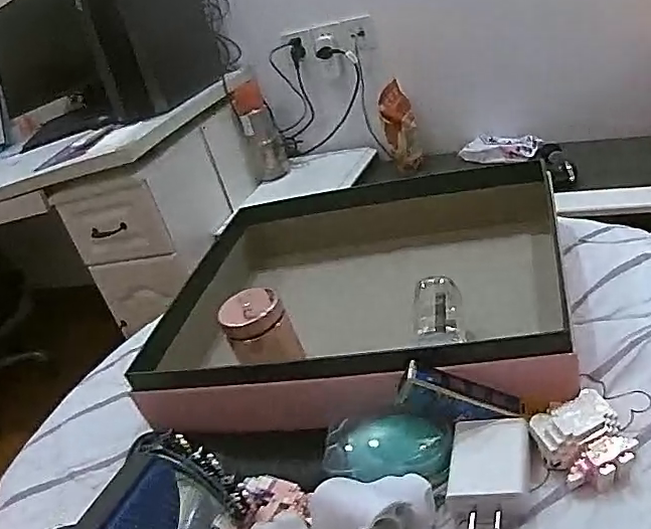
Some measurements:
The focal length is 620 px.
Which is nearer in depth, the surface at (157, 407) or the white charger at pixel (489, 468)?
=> The white charger at pixel (489, 468).
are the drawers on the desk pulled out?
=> no, they're shut
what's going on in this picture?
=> a shallow pink box with dark edges sits on a striped bed with a pinkish container and a clear one inside, various small items in front of it, and a white desk and wall outlets behind.
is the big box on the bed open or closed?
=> open at the top
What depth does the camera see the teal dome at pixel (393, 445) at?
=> 316 mm.
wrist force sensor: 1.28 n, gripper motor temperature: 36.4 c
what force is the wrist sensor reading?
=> 1.28 n
